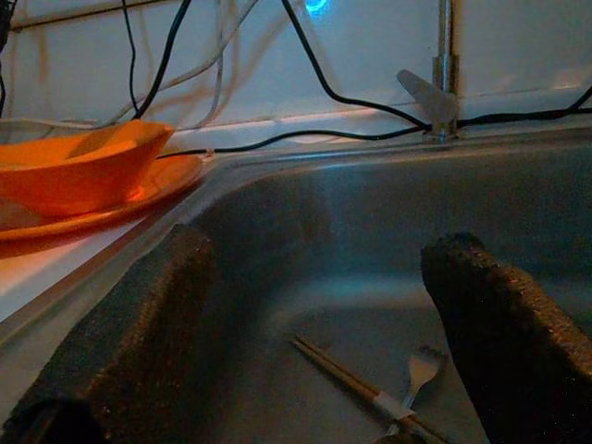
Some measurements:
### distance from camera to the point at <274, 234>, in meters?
~0.420m.

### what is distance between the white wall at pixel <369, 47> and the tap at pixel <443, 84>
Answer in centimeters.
~10.4cm.

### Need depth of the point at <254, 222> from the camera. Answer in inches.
~15.7in.

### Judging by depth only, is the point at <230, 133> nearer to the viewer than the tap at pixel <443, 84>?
No.

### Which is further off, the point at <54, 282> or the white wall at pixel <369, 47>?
The white wall at pixel <369, 47>.

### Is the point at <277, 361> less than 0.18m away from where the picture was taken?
No.

